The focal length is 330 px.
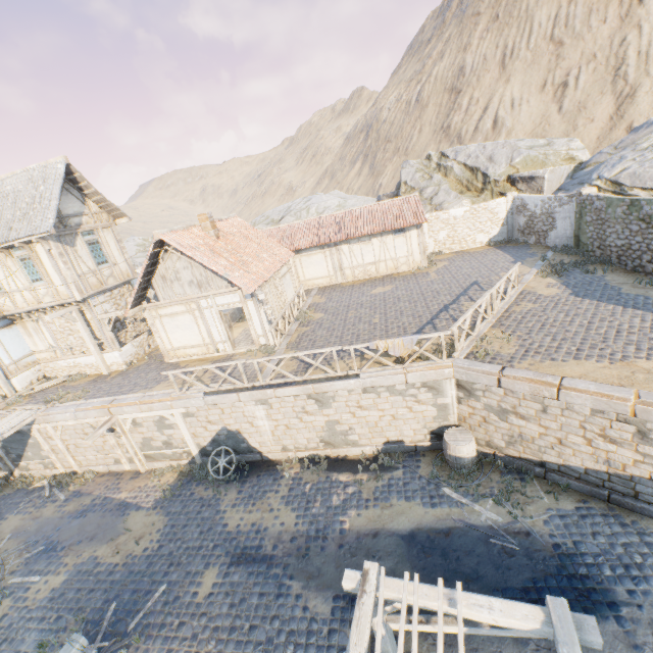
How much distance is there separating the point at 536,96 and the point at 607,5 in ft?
43.6

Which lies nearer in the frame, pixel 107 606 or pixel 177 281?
pixel 107 606

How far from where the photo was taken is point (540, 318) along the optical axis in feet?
39.5

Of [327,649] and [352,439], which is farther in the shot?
[352,439]

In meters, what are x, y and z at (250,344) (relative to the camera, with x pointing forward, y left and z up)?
(16.20, 3.77, -0.89)

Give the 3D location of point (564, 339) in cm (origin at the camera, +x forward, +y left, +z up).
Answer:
(1046, -763, -41)

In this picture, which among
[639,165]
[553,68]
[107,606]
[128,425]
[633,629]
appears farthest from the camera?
[553,68]

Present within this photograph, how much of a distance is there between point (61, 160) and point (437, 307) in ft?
60.0

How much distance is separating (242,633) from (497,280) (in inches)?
670

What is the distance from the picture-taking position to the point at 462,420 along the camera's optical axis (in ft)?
36.4

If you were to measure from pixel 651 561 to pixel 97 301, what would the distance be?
21779mm

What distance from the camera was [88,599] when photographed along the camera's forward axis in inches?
376

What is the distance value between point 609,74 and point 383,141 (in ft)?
110

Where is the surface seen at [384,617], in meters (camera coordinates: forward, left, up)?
(5.82, -1.03, -5.20)

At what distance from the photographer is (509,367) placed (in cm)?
952

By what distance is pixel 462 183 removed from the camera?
87.0 feet

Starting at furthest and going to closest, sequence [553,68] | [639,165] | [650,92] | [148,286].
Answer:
1. [553,68]
2. [650,92]
3. [639,165]
4. [148,286]

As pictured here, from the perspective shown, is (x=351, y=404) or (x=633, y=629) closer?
(x=633, y=629)

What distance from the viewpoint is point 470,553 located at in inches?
331

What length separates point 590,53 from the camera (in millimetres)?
38531

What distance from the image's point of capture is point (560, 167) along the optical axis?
72.7 feet

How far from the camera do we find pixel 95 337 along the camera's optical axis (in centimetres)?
1658

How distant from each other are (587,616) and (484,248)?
22.1 m
